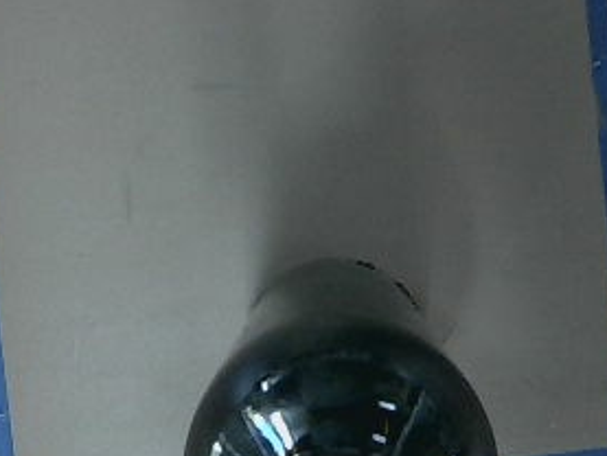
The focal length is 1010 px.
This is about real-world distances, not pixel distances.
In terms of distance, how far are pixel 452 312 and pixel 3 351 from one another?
0.558 feet

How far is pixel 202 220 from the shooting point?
38.0 centimetres

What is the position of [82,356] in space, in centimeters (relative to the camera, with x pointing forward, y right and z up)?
(38.7, -8.4, -4.8)

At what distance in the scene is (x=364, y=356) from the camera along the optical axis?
0.741ft

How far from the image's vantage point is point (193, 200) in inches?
14.95

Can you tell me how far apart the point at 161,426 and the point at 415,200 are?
5.05 inches

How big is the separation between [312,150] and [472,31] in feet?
0.241

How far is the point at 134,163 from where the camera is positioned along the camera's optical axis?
379 millimetres

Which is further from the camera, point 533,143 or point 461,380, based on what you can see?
point 533,143

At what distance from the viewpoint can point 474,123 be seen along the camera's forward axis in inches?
14.74

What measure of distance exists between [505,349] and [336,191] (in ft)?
0.283

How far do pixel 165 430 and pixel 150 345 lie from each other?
0.108 feet

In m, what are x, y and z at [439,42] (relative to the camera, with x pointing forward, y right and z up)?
(0.372, 0.050, 0.068)

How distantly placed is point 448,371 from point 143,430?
18.7 cm

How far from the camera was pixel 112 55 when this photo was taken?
0.375 m

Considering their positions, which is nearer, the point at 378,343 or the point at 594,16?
the point at 378,343

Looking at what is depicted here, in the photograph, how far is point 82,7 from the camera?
373mm

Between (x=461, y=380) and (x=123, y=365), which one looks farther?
(x=123, y=365)

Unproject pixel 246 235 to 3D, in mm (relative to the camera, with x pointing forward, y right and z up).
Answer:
(380, -21, -3)

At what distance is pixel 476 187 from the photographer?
377 mm

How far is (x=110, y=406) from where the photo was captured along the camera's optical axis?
388mm
